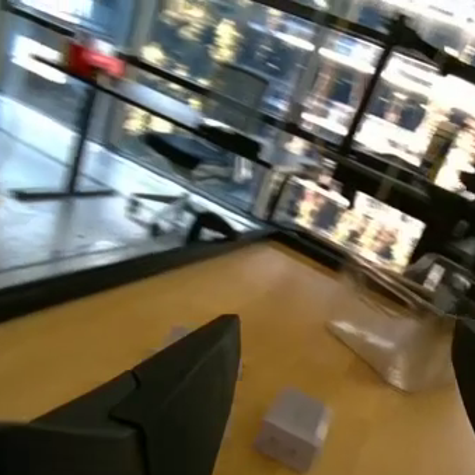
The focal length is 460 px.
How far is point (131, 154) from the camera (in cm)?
390.4
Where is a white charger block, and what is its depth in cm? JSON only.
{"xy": [290, 439], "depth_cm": 33.4}
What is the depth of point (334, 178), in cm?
128.2
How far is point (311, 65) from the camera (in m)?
3.525
